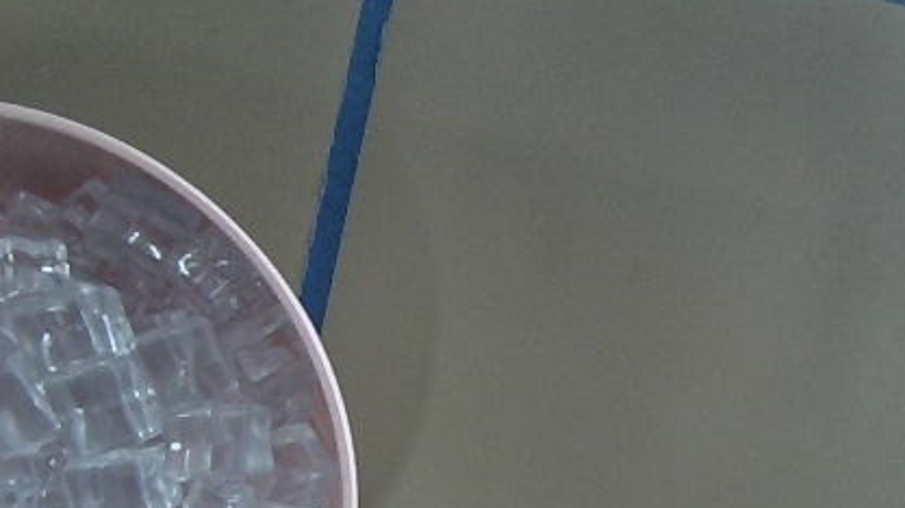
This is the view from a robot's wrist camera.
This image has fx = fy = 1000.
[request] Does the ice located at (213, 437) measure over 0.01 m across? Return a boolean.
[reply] True
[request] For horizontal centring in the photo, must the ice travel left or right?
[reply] Right
